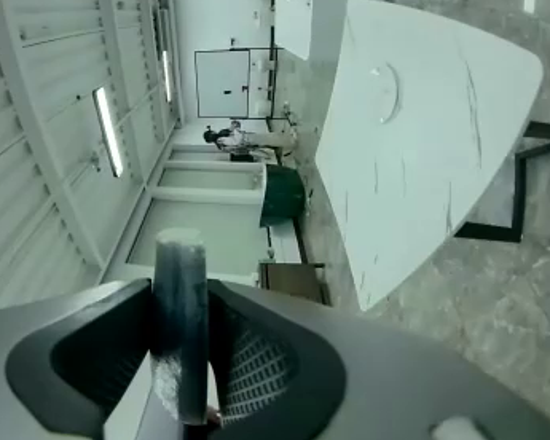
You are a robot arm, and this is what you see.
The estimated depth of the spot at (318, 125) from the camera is 3.35 m.
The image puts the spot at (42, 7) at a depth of 0.97 m.
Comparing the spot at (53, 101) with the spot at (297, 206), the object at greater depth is the spot at (297, 206).
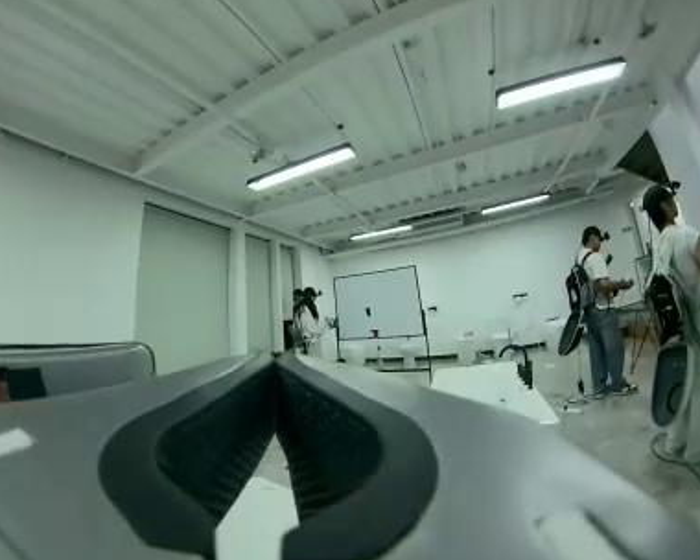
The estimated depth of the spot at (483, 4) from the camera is 1.14 m.
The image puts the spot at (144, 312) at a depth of 2.89 m.
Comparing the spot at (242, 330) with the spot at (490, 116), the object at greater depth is the spot at (242, 330).
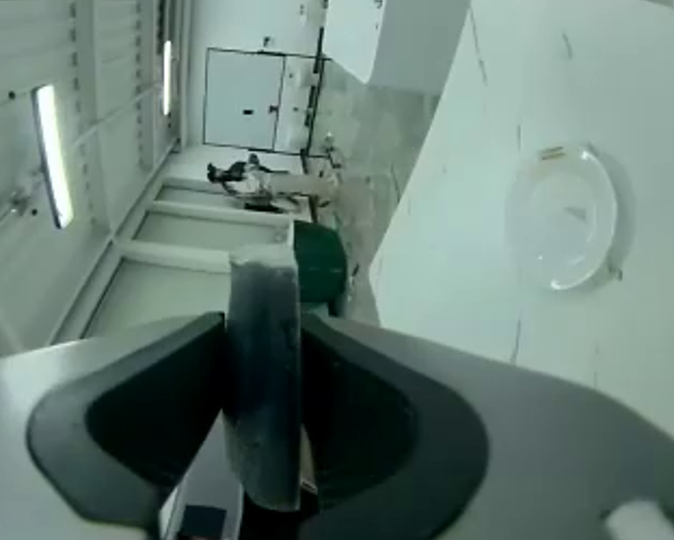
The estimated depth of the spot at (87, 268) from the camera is 3.23 m.
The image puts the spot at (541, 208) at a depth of 0.39 m.
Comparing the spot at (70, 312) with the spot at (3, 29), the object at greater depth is the spot at (70, 312).
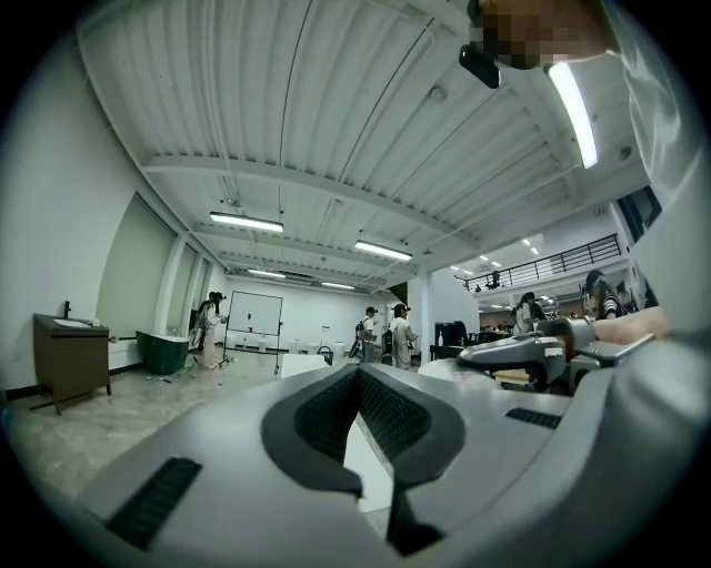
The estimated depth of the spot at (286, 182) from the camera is 1.77 m.
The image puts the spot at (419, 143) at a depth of 1.40 m.
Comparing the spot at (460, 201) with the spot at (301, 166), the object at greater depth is the spot at (460, 201).
